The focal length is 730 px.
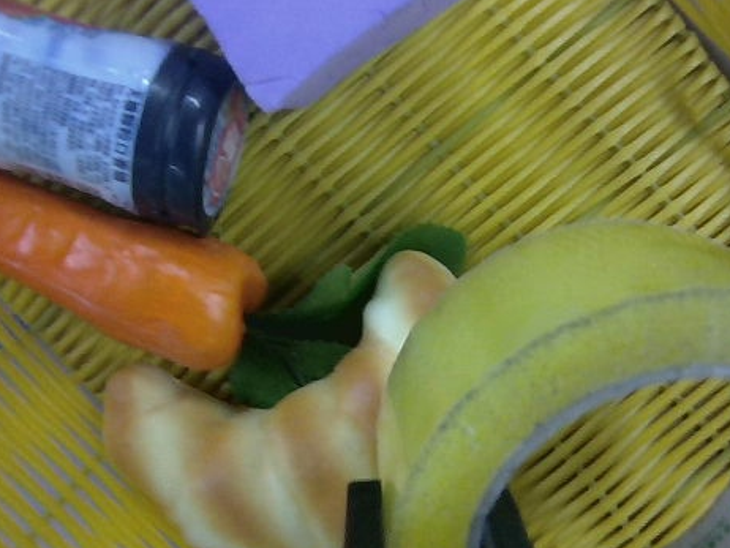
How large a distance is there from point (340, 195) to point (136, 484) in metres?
0.102

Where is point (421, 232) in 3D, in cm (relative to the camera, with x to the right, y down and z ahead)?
(1.7, -1.3, 22.2)

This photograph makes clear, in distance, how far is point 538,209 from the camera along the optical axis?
221 mm

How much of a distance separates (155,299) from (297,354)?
0.048 meters

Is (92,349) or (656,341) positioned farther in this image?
(92,349)

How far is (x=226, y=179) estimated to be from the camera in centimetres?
20.3

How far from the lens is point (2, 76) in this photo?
0.180m

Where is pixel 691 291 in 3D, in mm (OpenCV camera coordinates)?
(52, 3, 114)

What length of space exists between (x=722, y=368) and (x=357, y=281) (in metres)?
0.117

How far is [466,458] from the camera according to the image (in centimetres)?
12.2

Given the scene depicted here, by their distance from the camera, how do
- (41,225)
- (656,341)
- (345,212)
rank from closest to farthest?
(656,341) → (41,225) → (345,212)

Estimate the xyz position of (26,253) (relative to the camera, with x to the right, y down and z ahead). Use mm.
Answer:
(-92, -6, 201)

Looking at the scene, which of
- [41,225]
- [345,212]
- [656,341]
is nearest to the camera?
[656,341]

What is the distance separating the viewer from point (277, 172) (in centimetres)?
22.6

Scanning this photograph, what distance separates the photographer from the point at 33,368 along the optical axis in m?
0.229

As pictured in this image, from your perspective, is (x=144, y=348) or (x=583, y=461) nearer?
(x=144, y=348)

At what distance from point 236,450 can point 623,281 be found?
12.1 centimetres

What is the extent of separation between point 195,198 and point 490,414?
0.337ft

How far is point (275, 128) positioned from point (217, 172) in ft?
0.117

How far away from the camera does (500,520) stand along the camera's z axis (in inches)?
5.47

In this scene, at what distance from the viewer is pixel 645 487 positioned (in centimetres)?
23.3

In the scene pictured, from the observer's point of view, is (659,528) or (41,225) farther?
(659,528)

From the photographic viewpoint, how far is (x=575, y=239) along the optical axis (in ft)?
0.461
